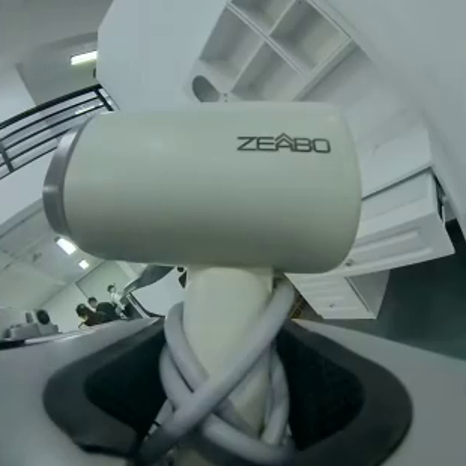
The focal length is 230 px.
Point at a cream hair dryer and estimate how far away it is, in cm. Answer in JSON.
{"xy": [208, 193], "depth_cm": 8.0}
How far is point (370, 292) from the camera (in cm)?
111.6
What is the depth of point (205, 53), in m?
1.323
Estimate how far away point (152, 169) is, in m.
0.083
